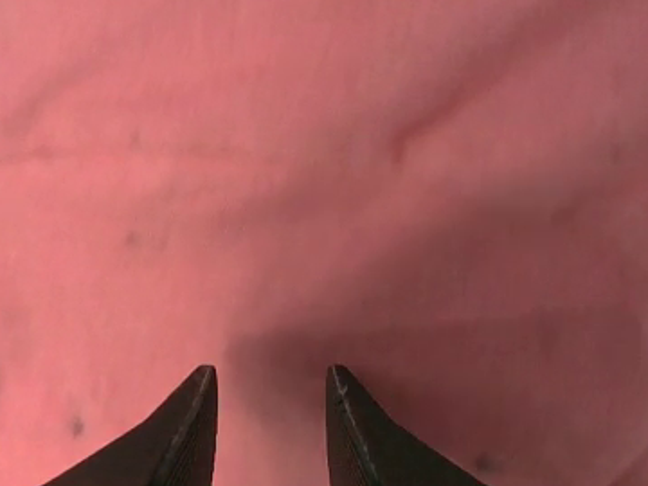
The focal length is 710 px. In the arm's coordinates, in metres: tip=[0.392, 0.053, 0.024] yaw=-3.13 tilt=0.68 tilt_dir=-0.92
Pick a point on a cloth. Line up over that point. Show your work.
Cloth: at (69, 128)
Going straight down, the gripper lands at: (289, 362)
Offset right in the image: about -0.055 m
Offset up in the image: about 0.049 m
Image right, in the arm's axes = (cos(yaw), sin(yaw)) = (cos(-3.13), sin(-3.13)) = (-1.000, -0.012)
Image up, in the arm's axes = (-sin(yaw), cos(yaw)) = (0.012, -1.000)
Move = offset right * image right + offset up * image up = -0.055 * (-1.000, -0.012) + 0.049 * (0.012, -1.000) = (0.056, -0.048) m
Goal = tip + move = (0.392, 0.053) + (0.056, -0.048) = (0.448, 0.005) m
Length of the move = sqrt(0.056^2 + (-0.048)^2) = 0.074 m
Lined up before moving (within 0.02 m)? 0.074 >= 0.02, so no
